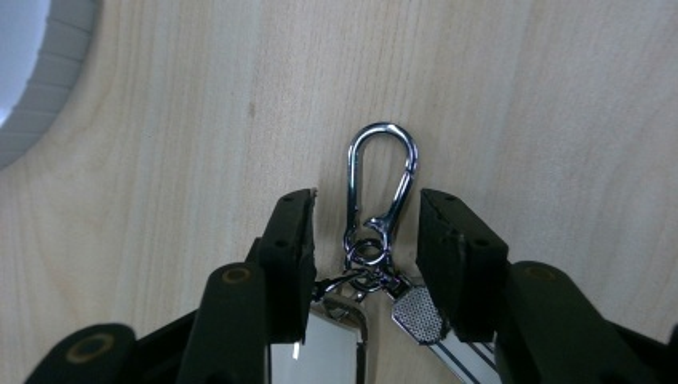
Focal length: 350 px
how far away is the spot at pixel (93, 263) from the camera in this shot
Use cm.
It's about 13.4 centimetres away.
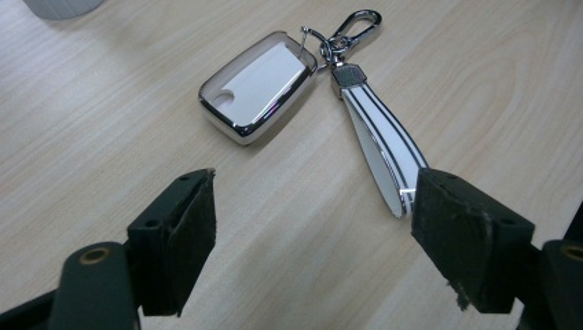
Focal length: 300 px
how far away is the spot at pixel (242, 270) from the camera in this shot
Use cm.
It's about 12.7 centimetres away.
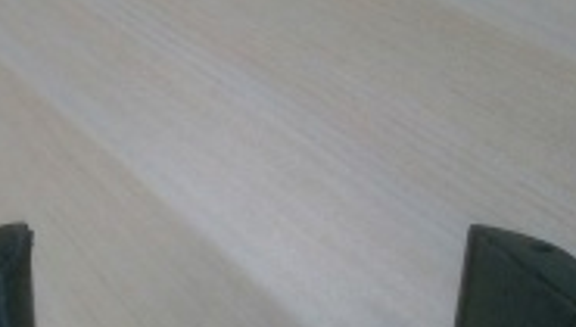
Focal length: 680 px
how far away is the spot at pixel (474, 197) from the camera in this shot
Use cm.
It's about 14.3 centimetres away.
